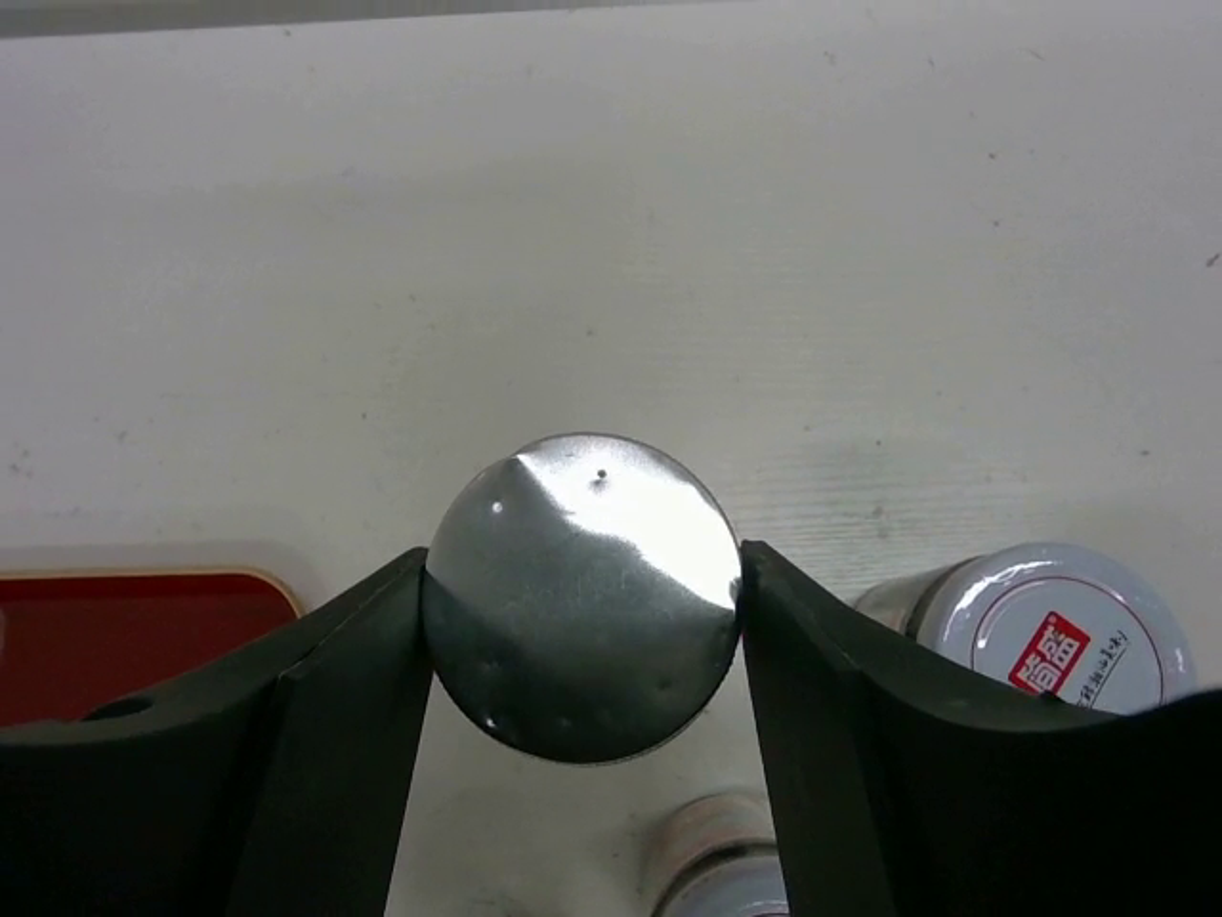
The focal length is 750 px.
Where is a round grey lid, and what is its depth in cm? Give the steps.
Location: (583, 568)
Endpoints: (575, 763), (586, 434)
Size in pixels = √((586 - 575)² + (763 - 434)²) = 329 px
True size ≈ 5.7 cm
Depth = focal length · true size / size in pixels = 750 · 5.7 / 329 = 13.0 cm
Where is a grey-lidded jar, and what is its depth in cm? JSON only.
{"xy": [1045, 616], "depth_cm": 17.9}
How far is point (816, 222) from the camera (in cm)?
31.3
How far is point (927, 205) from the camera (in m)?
0.313
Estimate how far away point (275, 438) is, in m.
0.298
